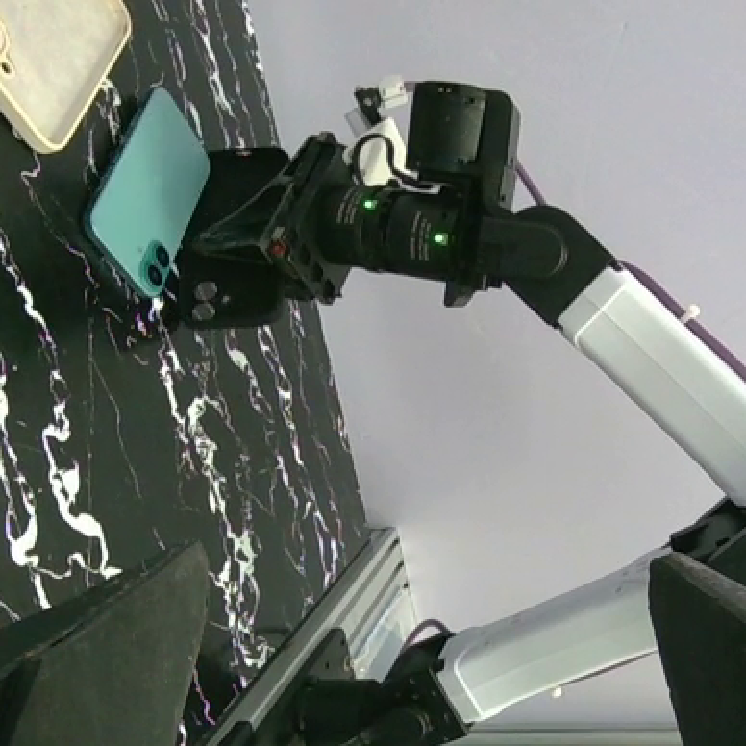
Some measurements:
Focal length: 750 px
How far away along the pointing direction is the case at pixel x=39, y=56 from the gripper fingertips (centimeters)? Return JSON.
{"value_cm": 37.1}
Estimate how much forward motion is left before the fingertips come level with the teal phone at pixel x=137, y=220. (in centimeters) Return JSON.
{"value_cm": 35.9}
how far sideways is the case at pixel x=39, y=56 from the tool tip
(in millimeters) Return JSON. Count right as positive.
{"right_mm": -231}
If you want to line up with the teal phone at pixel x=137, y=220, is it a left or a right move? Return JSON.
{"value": "left"}
